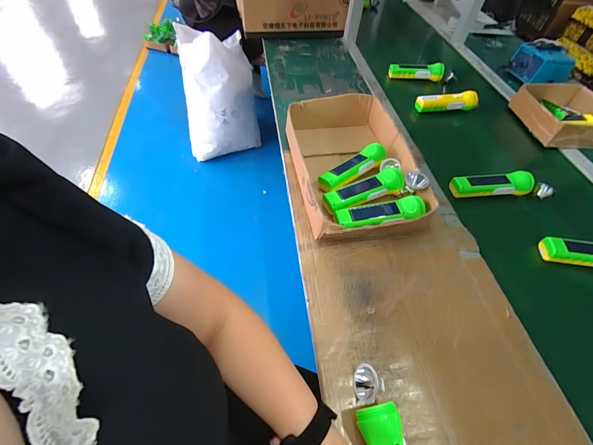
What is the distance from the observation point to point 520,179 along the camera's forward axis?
63.1 centimetres

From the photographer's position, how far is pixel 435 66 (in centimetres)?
92.2

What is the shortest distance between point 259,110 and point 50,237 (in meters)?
1.87

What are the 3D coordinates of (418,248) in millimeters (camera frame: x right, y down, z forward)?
(226, 48, 545)

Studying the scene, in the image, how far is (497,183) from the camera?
626 millimetres

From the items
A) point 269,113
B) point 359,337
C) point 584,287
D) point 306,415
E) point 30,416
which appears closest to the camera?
point 30,416

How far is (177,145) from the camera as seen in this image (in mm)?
1679

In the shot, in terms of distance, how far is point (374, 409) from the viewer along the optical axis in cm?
34.8

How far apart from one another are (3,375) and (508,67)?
4.324ft

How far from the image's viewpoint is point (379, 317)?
46.3cm

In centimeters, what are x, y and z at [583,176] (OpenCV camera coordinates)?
(71.6, -11.4, 73.1)

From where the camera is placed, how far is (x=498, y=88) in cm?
101.3

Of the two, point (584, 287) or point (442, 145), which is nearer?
point (584, 287)

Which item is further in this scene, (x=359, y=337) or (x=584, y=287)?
(x=584, y=287)

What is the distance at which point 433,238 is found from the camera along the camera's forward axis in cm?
55.6

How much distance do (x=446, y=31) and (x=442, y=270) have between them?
122.0cm

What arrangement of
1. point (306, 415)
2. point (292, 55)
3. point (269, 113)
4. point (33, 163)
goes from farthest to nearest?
point (269, 113) > point (292, 55) > point (306, 415) > point (33, 163)

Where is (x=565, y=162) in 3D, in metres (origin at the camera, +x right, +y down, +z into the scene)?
(0.704, -0.156, 0.768)

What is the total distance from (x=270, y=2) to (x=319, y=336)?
1089 mm

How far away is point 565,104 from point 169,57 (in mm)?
2428

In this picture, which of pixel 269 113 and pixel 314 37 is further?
pixel 269 113

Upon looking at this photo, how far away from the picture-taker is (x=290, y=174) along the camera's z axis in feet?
2.13

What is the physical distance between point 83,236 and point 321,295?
361mm
